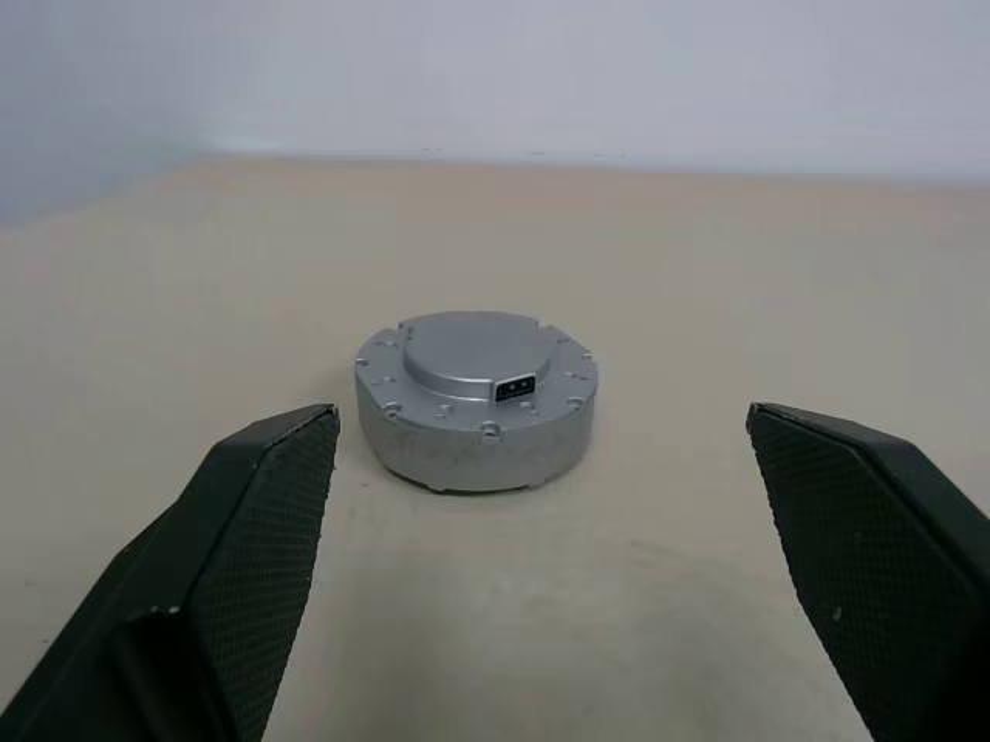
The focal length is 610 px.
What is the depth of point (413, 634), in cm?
16.1
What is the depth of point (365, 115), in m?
0.648
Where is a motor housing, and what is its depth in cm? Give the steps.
Location: (477, 399)
Edges: (358, 401), (594, 401)
Span in pixels = 594 - 358 = 236 px
Physical span ~ 8.4 cm
Depth = focal length * physical span / span in pixels = 610 * 8.4 / 236 = 21.7 cm
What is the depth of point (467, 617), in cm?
16.8
